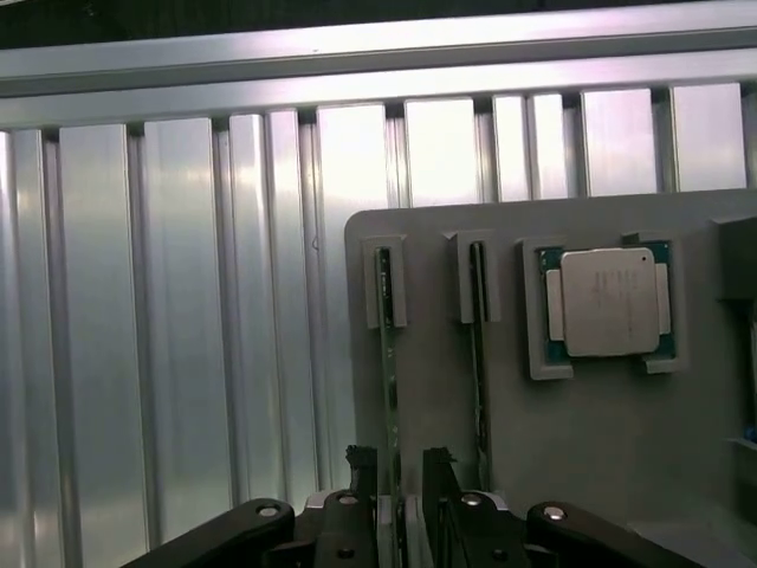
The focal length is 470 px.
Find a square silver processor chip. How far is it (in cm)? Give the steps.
Position in the image: (610, 320)
Edges: (607, 249), (613, 355)
Size in the image = sqrt((613 - 607)^2 + (355 - 249)^2) = 106 px
Physical size ≈ 4.3 cm
Depth = focal length * physical size / size in the image = 470 * 4.3 / 106 = 19.1 cm
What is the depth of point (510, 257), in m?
0.200
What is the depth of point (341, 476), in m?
0.208
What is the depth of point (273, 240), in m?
0.212
